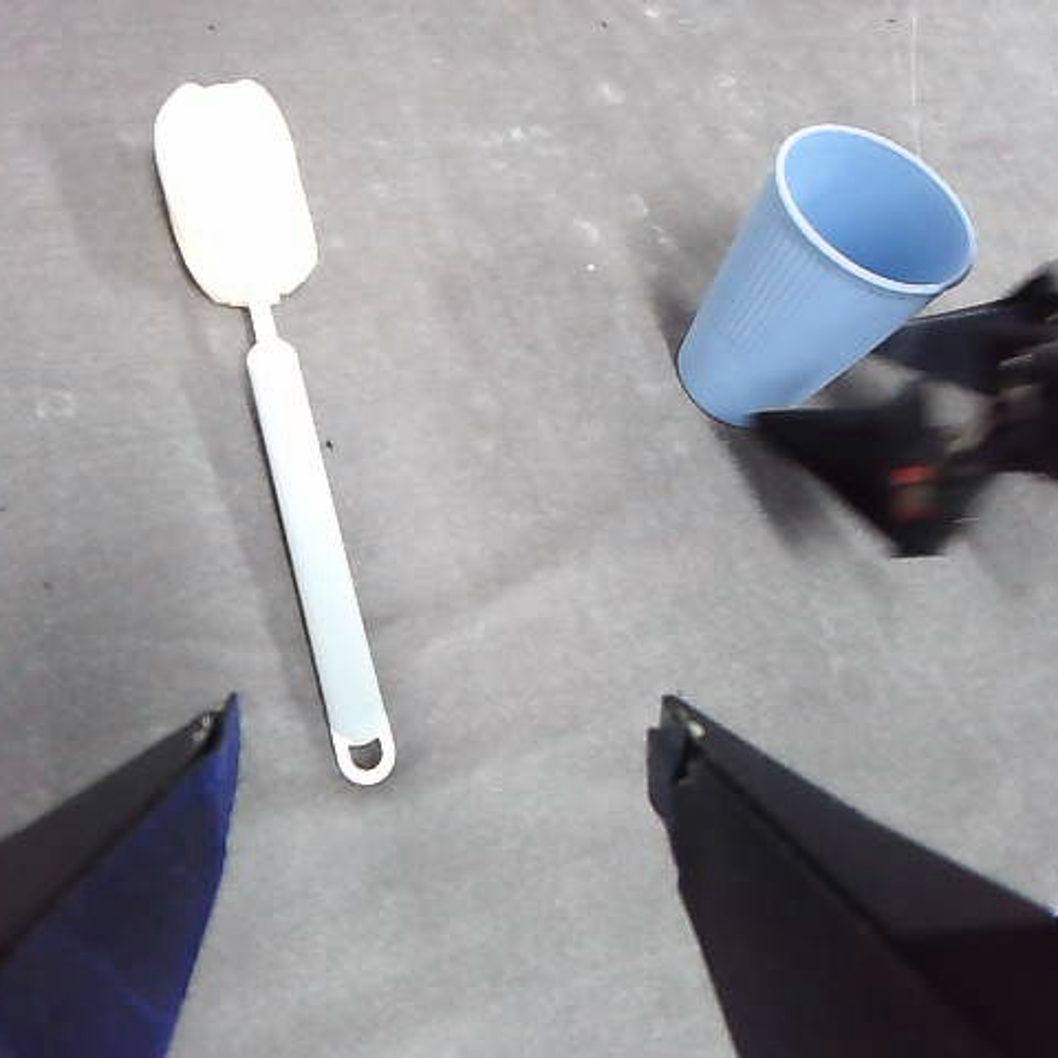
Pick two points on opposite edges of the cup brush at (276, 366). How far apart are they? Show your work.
Real size ≈ 26.9 cm
Endpoints: (207, 88), (380, 780)
Apparent size = √((380 − 207)² + (780 − 88)²) = 713 px
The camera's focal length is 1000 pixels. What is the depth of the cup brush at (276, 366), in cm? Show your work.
Depth = focal length × real size ÷ apparent size = 1000 × 26.9 ÷ 713 = 37.7 cm
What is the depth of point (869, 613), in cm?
41.8
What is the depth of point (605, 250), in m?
0.487
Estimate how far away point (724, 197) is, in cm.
52.9
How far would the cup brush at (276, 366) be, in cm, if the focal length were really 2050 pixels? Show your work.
Depth = focal length × real size ÷ apparent size = 2050 × 26.9 ÷ 713 = 77.3 cm
